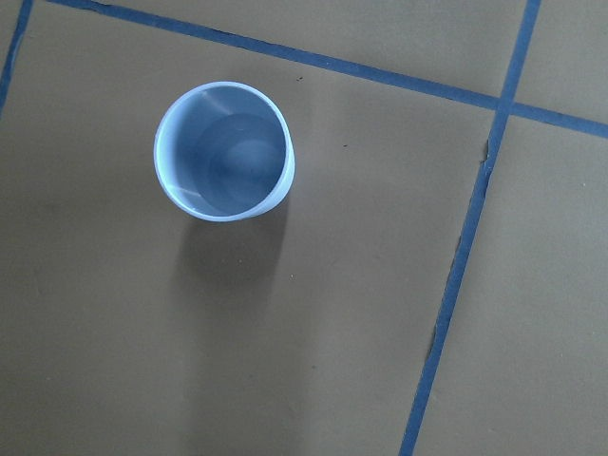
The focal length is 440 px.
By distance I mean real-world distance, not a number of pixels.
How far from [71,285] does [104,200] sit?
75 mm

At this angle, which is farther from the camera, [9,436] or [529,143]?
[9,436]

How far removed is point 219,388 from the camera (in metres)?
0.351

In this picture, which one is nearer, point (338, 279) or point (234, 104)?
point (234, 104)

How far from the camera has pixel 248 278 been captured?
35.1 centimetres

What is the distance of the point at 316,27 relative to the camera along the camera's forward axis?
1.143 feet

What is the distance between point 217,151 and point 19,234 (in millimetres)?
185

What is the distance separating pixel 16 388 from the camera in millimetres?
363

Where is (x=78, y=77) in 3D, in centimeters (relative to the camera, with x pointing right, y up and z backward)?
(-18.7, 12.3, -36.2)

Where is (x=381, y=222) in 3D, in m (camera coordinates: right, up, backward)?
(0.060, 0.003, -0.343)

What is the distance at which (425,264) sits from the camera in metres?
0.341

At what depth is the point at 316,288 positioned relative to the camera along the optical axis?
13.64 inches

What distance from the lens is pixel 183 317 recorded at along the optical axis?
0.354m

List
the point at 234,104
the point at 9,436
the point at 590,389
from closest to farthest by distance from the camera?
the point at 234,104 → the point at 590,389 → the point at 9,436

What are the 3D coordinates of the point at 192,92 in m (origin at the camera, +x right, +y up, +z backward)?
(-0.064, 0.076, -0.249)

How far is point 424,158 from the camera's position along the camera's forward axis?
34.1 cm

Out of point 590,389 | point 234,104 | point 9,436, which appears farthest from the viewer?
point 9,436

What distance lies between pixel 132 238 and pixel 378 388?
229mm

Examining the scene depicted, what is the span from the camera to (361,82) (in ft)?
1.133

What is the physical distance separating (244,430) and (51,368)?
16.7cm

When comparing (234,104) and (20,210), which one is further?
(20,210)

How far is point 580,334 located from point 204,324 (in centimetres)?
29.0
